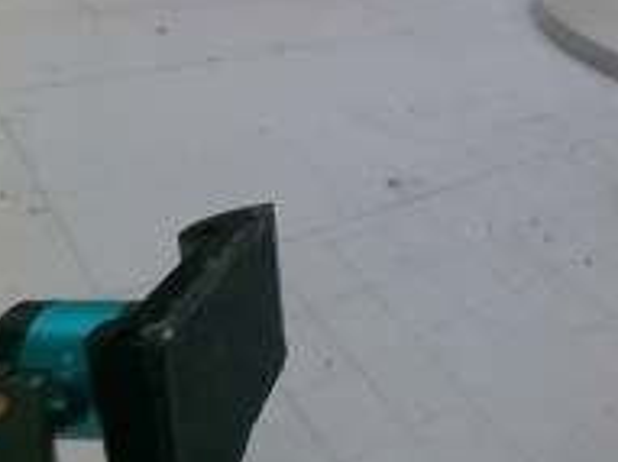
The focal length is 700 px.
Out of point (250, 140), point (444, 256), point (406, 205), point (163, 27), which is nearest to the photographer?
point (444, 256)

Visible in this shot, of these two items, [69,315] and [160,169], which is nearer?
[69,315]

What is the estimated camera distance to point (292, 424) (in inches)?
6.85

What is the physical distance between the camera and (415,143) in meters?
0.280

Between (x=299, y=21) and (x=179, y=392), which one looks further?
(x=299, y=21)

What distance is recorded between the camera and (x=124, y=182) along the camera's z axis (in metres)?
0.250

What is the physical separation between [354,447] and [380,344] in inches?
1.35

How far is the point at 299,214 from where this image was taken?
240 mm

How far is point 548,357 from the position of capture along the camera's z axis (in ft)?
0.626

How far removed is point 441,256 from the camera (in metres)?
0.225

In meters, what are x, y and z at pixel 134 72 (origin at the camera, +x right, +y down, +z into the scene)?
(-0.071, -0.067, 0.313)

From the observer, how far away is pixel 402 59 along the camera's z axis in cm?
34.2

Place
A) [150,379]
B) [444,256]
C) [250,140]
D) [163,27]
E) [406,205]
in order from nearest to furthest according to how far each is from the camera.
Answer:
1. [150,379]
2. [444,256]
3. [406,205]
4. [250,140]
5. [163,27]

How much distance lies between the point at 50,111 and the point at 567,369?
20.9 centimetres

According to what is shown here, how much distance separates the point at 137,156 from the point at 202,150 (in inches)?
0.86

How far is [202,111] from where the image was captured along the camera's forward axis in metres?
0.290

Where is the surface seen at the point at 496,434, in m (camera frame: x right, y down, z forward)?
(0.047, 0.051, 0.171)

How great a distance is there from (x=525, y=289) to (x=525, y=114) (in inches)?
4.74

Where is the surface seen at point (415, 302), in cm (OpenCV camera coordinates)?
(3.2, 2.1, 20.8)

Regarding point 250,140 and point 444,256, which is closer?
point 444,256

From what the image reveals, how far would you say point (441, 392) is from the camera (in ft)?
0.595

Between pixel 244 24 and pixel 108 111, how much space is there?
10.5 cm
